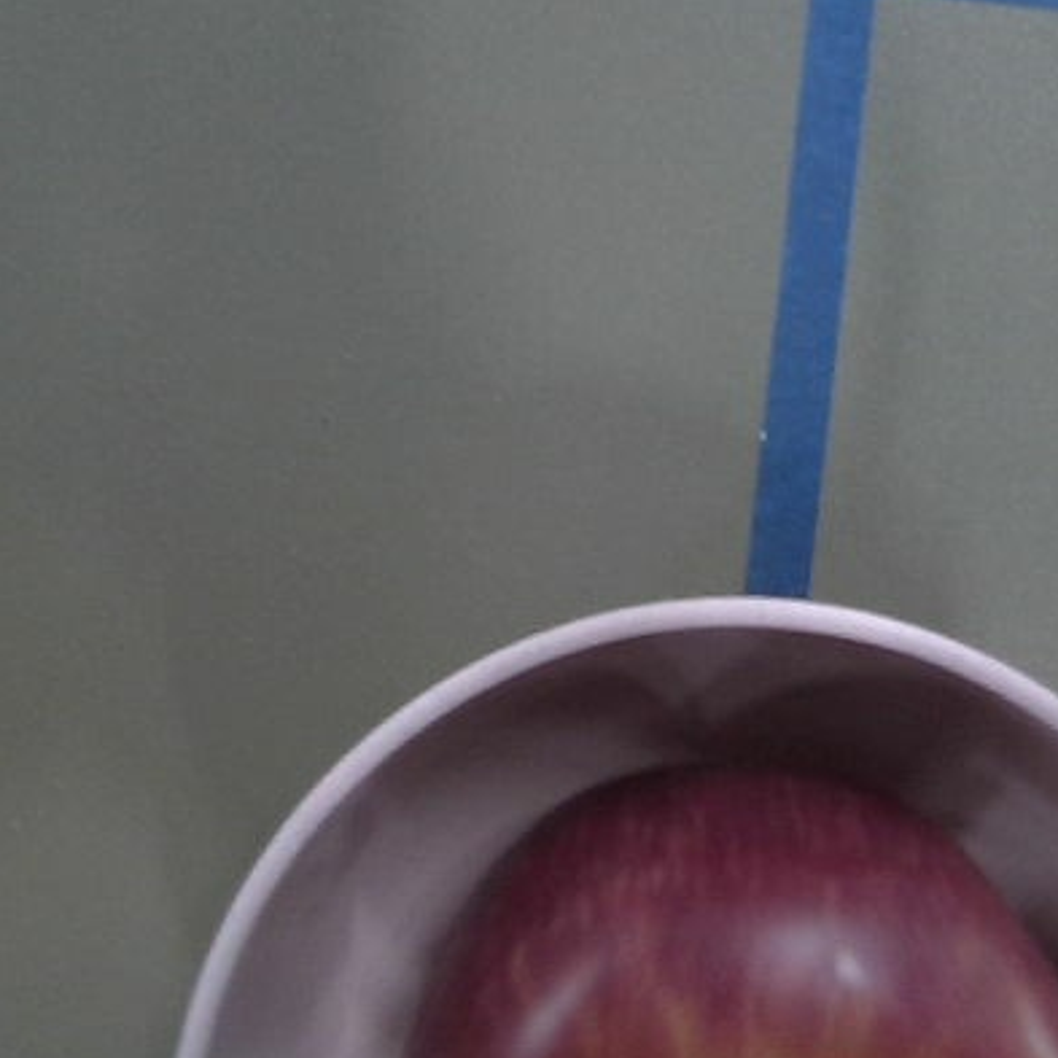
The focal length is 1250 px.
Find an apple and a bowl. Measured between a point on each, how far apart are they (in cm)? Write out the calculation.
Apple: at (698, 919), depth ~ 14.4 cm
Bowl: at (744, 679), depth ~ 15.6 cm
Offset across the image ~ 2.6 cm
Depth offset = 15.6 - 14.4 = 1.2 cm
Total distance = sqrt(offset across the image**2 + depth offset**2) = sqrt(2.6**2 + 1.2**2) = 2.9 cm
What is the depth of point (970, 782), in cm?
16.0
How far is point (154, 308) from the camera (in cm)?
19.0
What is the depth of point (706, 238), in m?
0.19
